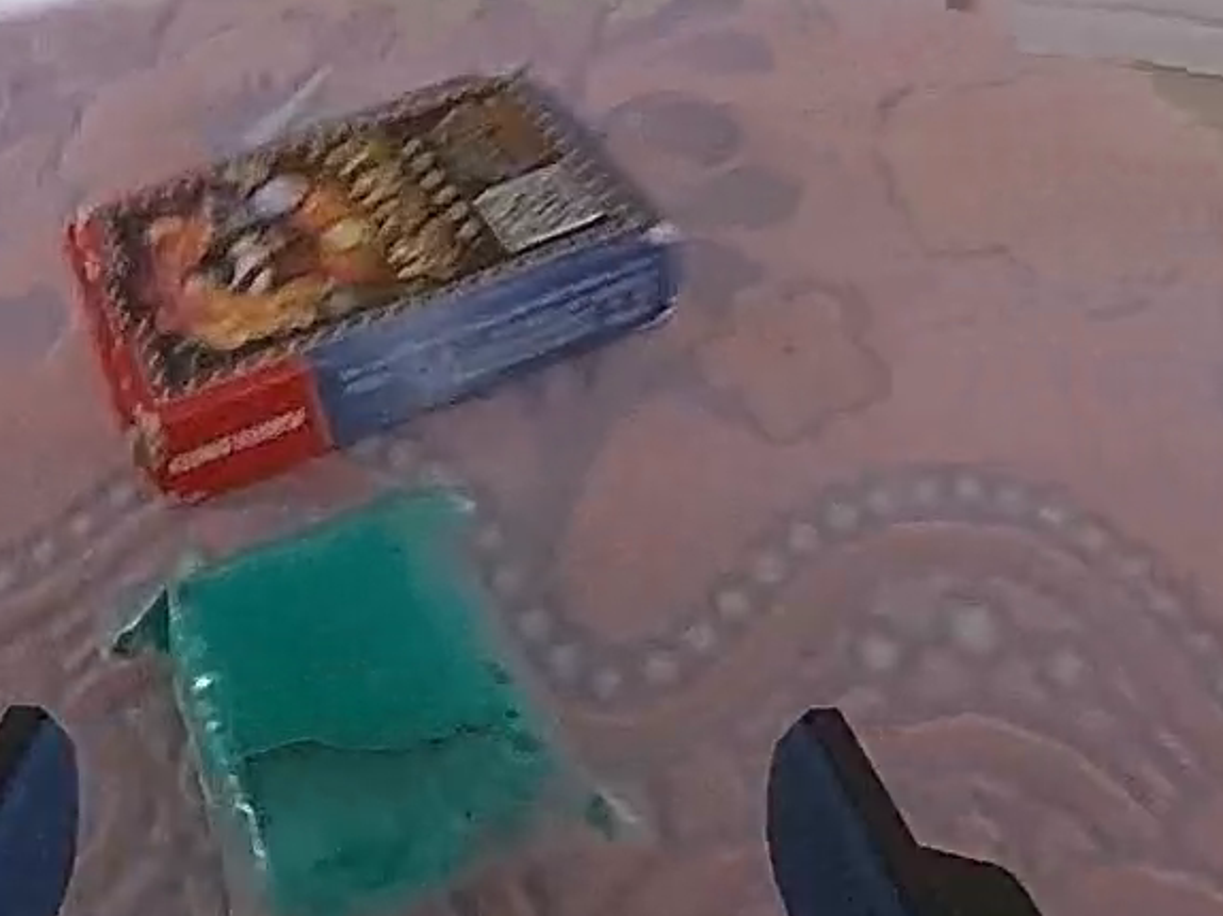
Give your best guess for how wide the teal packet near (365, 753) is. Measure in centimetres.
Approximately 3.9 centimetres.
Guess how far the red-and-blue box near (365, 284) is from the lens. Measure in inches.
Maybe 7.9 inches.
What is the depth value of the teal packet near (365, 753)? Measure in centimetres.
It's roughly 14.4 centimetres from the lens.
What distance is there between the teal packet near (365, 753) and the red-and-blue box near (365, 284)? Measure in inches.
roughly 3.2 inches
